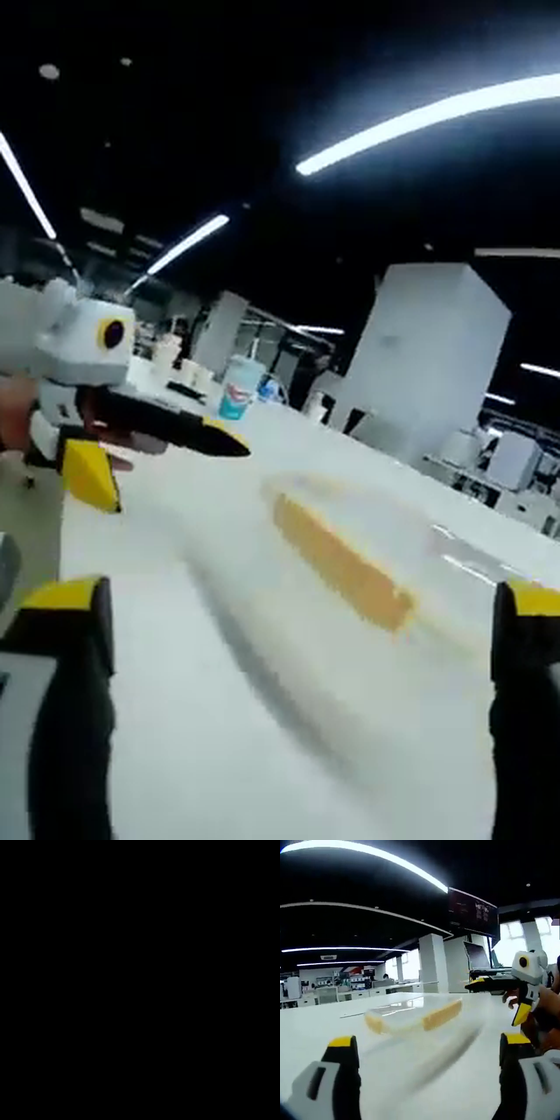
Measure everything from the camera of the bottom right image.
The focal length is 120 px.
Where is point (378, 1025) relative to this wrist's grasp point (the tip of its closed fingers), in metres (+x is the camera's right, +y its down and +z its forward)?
(-0.062, 0.014, 0.032)

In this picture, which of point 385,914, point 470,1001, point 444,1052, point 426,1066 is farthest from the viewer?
point 385,914

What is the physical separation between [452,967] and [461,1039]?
497.7cm

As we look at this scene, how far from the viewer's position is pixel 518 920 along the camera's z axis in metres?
2.931

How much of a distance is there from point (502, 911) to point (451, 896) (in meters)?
3.744

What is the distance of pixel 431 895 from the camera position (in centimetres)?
255.7

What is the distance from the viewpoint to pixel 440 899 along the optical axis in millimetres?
2730

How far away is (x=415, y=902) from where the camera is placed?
2.791m

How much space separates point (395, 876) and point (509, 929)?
156.32 inches

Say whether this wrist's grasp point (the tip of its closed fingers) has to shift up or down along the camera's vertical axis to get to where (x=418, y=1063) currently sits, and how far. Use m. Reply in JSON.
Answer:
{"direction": "down", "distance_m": 0.082}

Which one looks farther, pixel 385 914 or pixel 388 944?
pixel 388 944

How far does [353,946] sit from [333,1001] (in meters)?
3.590

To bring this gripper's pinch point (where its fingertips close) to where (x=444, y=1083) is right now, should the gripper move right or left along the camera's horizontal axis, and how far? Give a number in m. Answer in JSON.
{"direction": "right", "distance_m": 0.024}

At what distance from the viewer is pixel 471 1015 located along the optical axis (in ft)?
1.164

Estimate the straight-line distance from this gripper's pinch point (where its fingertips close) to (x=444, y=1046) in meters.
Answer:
0.121

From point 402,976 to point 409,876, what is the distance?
4.418 meters

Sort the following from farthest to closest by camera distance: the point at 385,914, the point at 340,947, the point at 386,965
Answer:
the point at 386,965 > the point at 340,947 > the point at 385,914

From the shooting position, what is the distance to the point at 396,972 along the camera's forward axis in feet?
18.905

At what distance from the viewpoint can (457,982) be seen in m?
4.836

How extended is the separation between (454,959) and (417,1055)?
16.607 ft

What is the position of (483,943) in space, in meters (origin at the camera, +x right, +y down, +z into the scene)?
(2.305, -1.351, 3.892)

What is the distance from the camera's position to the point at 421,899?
8.854 feet

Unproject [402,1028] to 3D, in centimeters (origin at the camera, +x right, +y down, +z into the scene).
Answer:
(-2.3, 6.1, 14.6)

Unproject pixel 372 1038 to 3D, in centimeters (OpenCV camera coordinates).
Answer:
(-11.7, 14.3, 26.2)

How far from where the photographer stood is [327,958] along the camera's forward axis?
495.7cm

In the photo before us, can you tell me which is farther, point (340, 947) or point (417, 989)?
point (340, 947)

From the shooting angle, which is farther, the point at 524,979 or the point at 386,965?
the point at 386,965
